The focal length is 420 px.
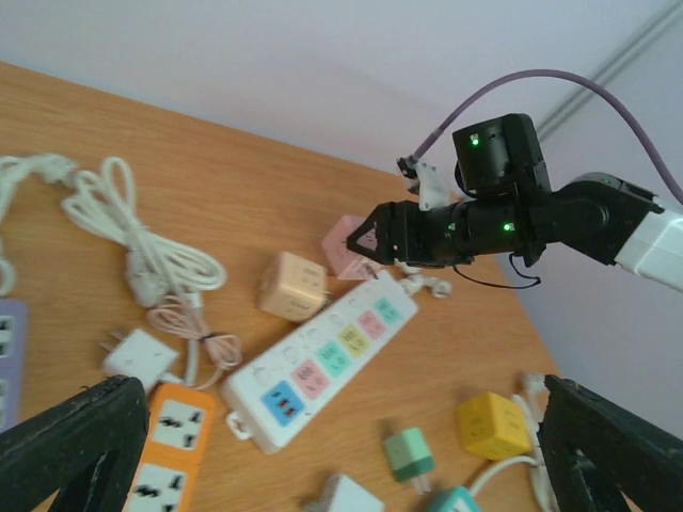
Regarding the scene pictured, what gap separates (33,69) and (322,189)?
1.355 ft

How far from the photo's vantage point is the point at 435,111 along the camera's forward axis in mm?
769

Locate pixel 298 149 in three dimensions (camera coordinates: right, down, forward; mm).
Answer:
(-69, -178, 723)

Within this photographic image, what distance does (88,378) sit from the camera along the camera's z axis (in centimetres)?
34.0

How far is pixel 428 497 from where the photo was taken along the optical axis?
1.477ft

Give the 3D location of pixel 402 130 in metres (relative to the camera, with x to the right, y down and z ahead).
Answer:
(0.122, -0.230, 0.786)

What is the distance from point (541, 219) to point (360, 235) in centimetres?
19.6

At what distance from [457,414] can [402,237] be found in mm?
273

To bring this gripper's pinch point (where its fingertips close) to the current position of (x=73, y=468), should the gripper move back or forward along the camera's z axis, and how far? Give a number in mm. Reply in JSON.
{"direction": "back", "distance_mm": 25}

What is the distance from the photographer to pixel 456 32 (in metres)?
0.642

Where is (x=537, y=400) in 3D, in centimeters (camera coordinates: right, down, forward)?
(31.1, 23.0, 64.6)

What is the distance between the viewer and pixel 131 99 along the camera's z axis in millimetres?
568

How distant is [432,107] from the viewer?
29.87 inches

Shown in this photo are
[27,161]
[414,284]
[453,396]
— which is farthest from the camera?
[414,284]

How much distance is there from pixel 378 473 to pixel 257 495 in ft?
0.451

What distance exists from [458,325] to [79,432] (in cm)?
65.4

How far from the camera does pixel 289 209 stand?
614 millimetres

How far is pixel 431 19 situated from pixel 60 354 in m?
0.624

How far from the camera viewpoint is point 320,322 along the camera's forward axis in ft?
1.557

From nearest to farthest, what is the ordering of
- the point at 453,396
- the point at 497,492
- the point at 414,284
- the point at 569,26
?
the point at 497,492 → the point at 453,396 → the point at 414,284 → the point at 569,26

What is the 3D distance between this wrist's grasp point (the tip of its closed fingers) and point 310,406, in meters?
0.330

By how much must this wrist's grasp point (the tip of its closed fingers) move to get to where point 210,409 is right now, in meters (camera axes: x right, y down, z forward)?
(-0.108, 0.098, 0.254)

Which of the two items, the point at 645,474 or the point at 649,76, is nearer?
the point at 645,474

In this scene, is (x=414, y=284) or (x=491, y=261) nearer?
(x=414, y=284)

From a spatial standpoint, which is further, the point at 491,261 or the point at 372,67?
the point at 491,261

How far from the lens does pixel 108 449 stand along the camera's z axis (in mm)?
81

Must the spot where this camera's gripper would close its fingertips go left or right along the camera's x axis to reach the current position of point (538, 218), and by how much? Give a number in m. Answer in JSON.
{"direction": "right", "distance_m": 0.173}
